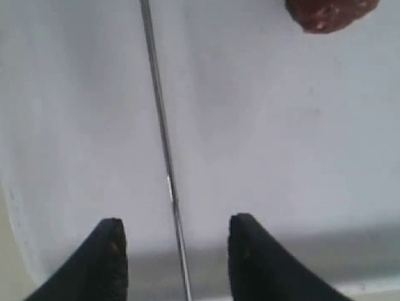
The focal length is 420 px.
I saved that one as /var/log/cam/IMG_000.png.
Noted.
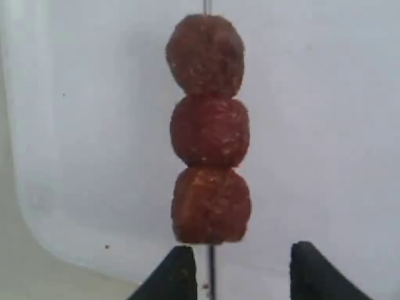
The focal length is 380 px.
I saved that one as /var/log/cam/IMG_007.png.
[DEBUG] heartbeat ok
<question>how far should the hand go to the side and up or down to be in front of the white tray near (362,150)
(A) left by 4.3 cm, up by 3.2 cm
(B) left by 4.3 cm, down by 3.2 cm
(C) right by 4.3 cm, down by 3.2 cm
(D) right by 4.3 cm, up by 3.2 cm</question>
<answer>D</answer>
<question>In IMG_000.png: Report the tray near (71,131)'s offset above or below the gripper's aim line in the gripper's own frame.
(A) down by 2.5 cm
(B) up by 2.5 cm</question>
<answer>B</answer>
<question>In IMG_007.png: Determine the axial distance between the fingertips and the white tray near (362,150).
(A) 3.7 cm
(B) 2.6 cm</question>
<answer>B</answer>
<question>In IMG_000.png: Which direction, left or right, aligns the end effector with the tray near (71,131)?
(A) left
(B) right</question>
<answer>A</answer>
